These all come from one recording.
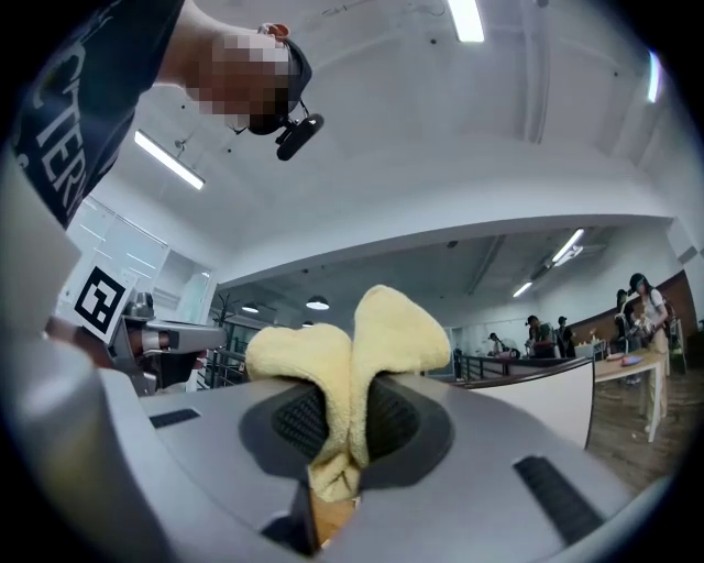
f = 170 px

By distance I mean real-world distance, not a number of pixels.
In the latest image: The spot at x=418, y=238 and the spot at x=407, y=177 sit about 83 cm from each other.
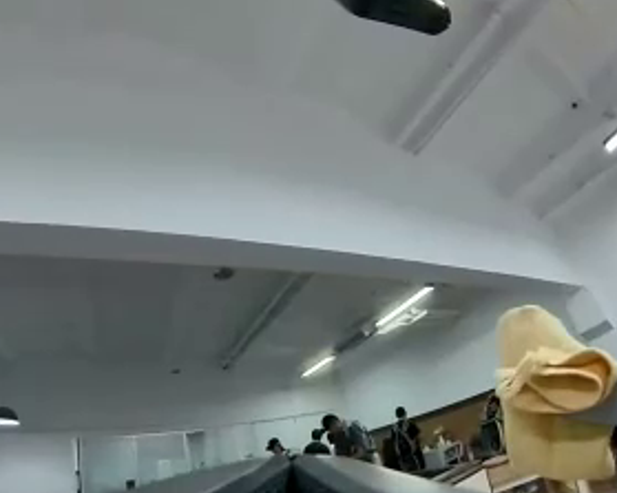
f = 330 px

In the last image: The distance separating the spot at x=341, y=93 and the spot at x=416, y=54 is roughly 70 cm.
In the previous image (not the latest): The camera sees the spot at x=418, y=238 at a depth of 135 cm.
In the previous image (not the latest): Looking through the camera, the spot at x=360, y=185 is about 188 cm away.
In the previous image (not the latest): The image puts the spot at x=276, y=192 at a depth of 254 cm.
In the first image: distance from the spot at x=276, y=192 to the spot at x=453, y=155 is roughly 272 cm
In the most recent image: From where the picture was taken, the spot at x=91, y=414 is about 398 cm away.
